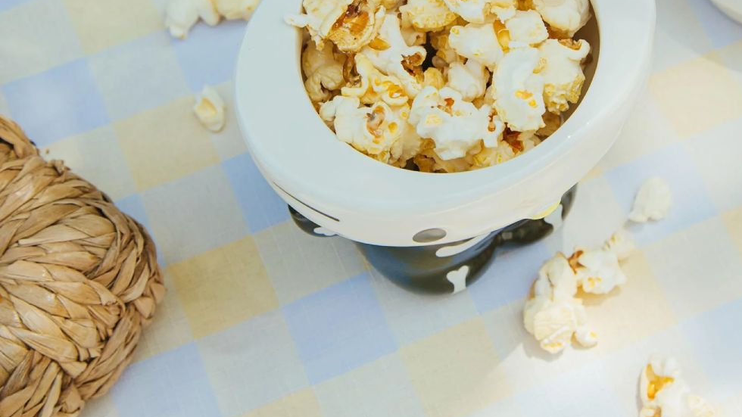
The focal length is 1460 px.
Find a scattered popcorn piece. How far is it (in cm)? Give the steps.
Position in the image: (556, 308)
Opposite edges: (550, 259), (562, 349)
Size in pixels = √((562 - 550)² + (349 - 259)²) = 91 px
Physical size ≈ 3.2 cm
Depth = focal length × physical size / size in pixels = 1460 × 3.2 / 91 = 51.3 cm
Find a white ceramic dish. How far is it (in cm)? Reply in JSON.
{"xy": [457, 194], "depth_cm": 41.8}
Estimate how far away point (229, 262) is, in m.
0.527
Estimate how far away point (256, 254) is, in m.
0.527
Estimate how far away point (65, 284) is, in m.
0.468
